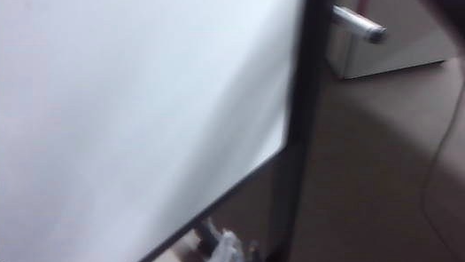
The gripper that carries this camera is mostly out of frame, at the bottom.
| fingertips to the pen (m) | 0.306 |
